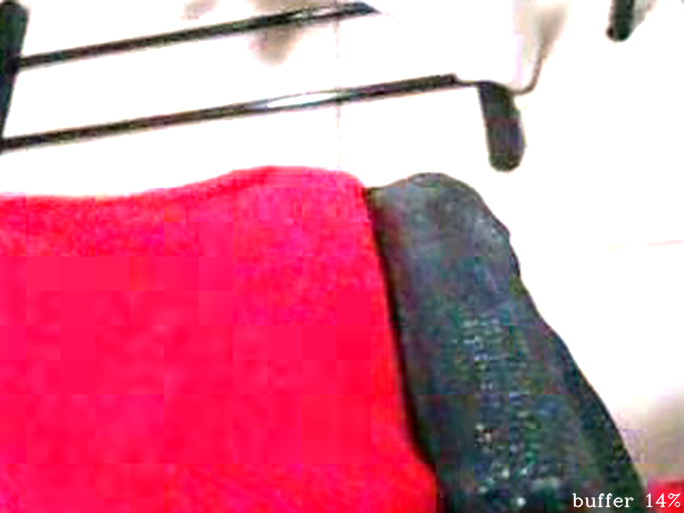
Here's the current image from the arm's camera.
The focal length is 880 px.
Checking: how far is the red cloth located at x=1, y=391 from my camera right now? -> 6.9 cm
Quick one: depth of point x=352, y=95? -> 101.6 cm
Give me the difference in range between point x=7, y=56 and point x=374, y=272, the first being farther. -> 105.3 cm
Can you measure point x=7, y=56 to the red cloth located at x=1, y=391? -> 116.9 cm
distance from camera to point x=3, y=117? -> 109.6 cm
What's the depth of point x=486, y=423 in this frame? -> 6.5 cm
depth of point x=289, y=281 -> 6.7 cm
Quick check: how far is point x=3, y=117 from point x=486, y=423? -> 114.0 cm
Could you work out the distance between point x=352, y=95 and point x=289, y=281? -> 96.9 cm
